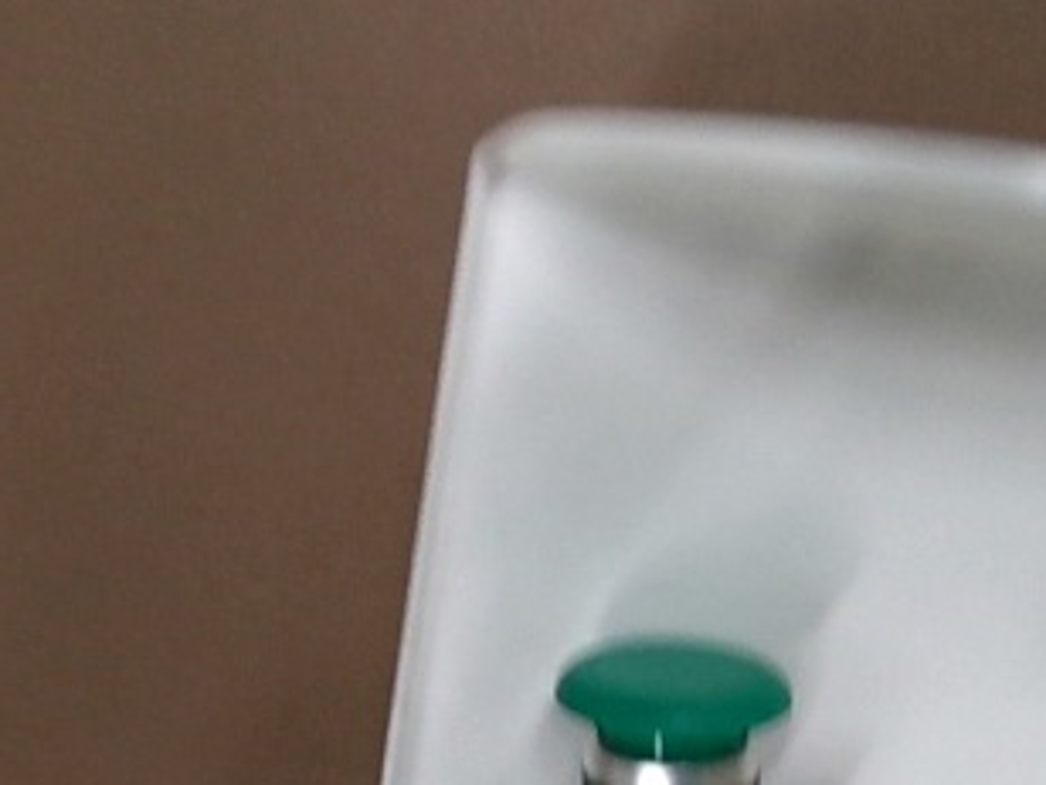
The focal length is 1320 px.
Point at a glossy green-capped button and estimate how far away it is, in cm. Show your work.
Position in the image: (657, 694)
Edges: (558, 698), (789, 698)
Apparent size = 789 − 558 = 231 px
True size ≈ 4.0 cm
Depth = focal length × true size ÷ apparent size = 1320 × 4.0 ÷ 231 = 22.9 cm
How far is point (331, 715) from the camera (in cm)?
31.6
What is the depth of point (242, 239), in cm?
29.5
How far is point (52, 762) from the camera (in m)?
0.314
